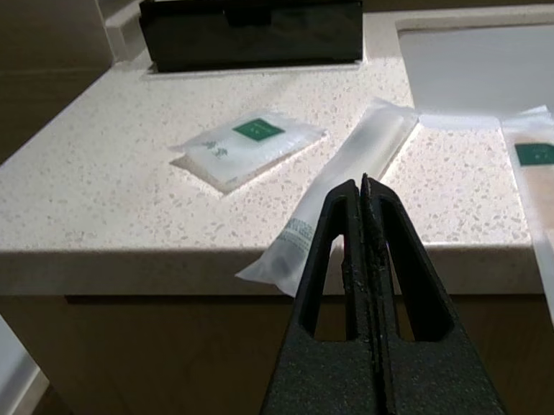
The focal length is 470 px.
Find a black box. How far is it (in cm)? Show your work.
Position in the image: (283, 29)
Endpoints: (140, 18), (361, 7)
Apparent span = √((361 - 140)² + (18 - 7)²) = 221 px
Actual span ≈ 21.1 cm
Depth = focal length × actual span / apparent span = 470 × 21.1 / 221 = 44.9 cm
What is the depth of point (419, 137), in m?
0.34
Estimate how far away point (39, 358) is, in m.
0.38
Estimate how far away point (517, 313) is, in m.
0.29
